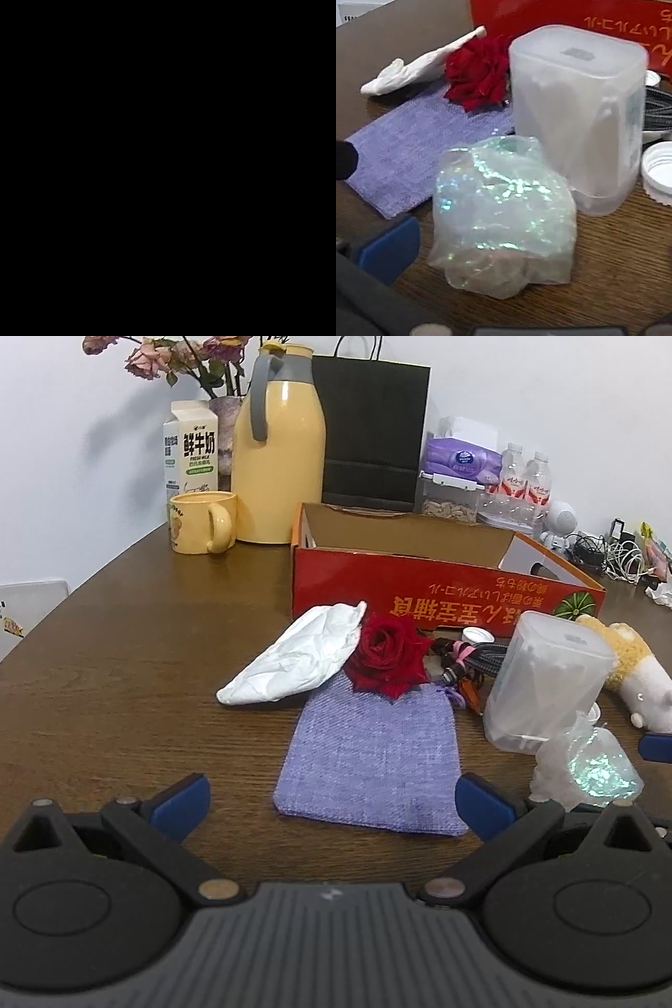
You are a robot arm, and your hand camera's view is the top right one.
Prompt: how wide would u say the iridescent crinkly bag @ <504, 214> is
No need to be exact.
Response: Looks like 55 millimeters.

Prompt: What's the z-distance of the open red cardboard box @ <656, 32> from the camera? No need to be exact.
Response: Its depth is about 298 millimeters.

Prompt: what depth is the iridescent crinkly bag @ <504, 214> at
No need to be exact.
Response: Close to 139 millimeters.

